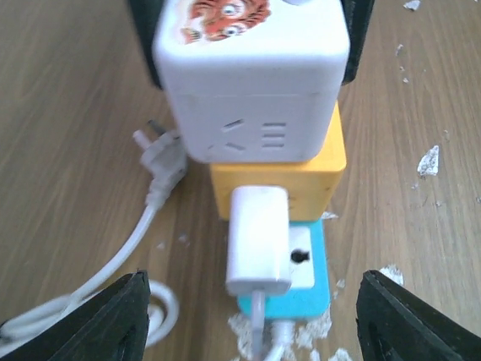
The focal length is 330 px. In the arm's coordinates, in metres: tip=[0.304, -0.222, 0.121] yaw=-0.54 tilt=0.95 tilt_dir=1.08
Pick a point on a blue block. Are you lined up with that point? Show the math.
Blue block: at (299, 303)
Spot straight below the gripper: (260, 312)
Gap right in the picture ≈ 0.019 m
Gap up in the picture ≈ 0.008 m
Picture right, in the arm's axes = (cos(yaw), sin(yaw)) = (cos(-0.54), sin(-0.54)) = (0.858, -0.514)
Picture up, in the arm's axes = (-sin(yaw), cos(yaw)) = (0.514, 0.858)
Move = gap right × picture right + gap up × picture up = 0.019 × (0.858, -0.514) + 0.008 × (0.514, 0.858) = (0.020, -0.003) m
New position = tip + move = (0.304, -0.222) + (0.020, -0.003) = (0.324, -0.225) m
Distance to move = √(0.020² + (-0.003)²) = 0.02022 m
Lined up (within 0.02 m)? 0.02022 ≥ 0.02, so no
